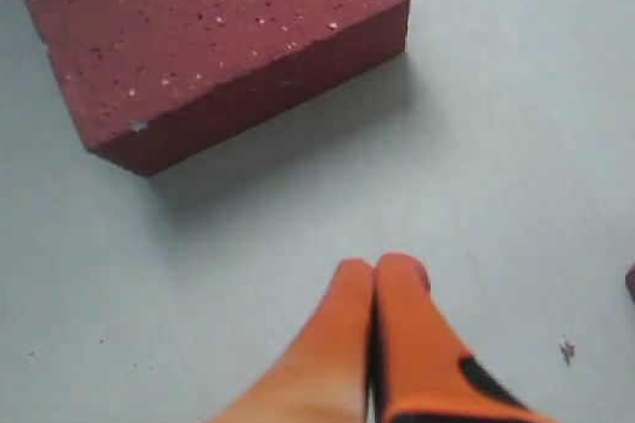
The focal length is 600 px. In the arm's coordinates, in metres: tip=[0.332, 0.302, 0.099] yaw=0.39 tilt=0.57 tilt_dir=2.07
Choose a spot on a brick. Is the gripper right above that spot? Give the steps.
Brick: at (200, 5)
Spot straight below the gripper: (391, 288)
Error right in the image ≈ -0.064 m
Error up in the image ≈ 0.092 m
Image right, in the arm's axes = (cos(yaw), sin(yaw)) = (cos(0.39), sin(0.39)) = (0.925, 0.380)
Image up, in the arm's axes = (-sin(yaw), cos(yaw)) = (-0.380, 0.925)
Move = error right × image right + error up × image up = -0.064 × (0.925, 0.380) + 0.092 × (-0.380, 0.925) = (-0.094, 0.061) m
New position = tip + move = (0.332, 0.302) + (-0.094, 0.061) = (0.238, 0.363) m
Distance to move = √((-0.094)² + 0.061²) = 0.112 m
Lined up (within 0.02 m)? 0.112 ≥ 0.02, so no
